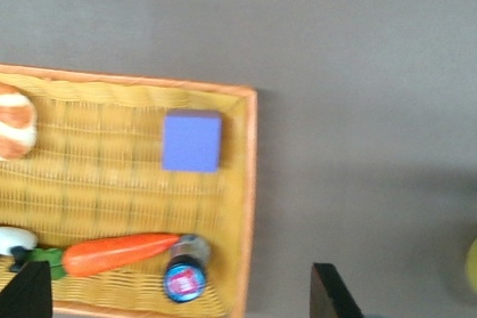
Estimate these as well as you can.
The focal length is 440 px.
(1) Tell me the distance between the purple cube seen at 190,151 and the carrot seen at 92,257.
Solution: 187 mm
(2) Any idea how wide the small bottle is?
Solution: 39 mm
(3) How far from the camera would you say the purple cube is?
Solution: 477 mm
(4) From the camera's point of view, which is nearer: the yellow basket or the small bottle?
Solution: the small bottle
